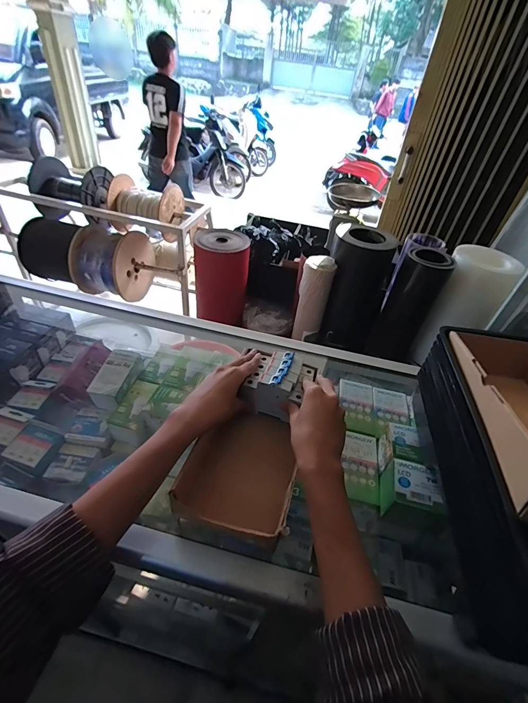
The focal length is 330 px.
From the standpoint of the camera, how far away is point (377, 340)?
1401 mm

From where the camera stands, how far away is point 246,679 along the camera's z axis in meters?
1.038

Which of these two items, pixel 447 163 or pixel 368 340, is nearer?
pixel 368 340

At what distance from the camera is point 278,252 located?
1722 millimetres

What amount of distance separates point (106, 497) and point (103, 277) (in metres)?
1.556

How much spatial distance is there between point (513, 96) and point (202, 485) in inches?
98.29

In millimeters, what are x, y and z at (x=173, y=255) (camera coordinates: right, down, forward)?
(-670, -709, 2403)

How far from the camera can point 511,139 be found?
6.124 feet

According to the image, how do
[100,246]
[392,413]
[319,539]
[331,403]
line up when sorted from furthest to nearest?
[100,246]
[392,413]
[331,403]
[319,539]

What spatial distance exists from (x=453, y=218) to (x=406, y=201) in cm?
33.2

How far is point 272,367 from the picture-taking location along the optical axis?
454 millimetres

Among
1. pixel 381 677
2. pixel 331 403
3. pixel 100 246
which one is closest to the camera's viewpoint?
pixel 381 677

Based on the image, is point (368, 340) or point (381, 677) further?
point (368, 340)

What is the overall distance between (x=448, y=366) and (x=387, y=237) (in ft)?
3.280

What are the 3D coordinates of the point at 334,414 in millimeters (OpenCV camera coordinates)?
(79, 70, 362)

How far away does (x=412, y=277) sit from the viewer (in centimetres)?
122.5

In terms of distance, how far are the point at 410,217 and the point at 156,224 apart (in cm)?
163.5

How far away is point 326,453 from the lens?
327 millimetres

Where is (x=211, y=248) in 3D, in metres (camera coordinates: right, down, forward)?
(-0.230, -0.454, 1.435)

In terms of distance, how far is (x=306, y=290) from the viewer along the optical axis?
1293 mm

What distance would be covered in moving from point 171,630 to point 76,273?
156.1 cm

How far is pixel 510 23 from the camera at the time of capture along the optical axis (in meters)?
1.578

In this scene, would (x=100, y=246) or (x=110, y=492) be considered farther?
(x=100, y=246)
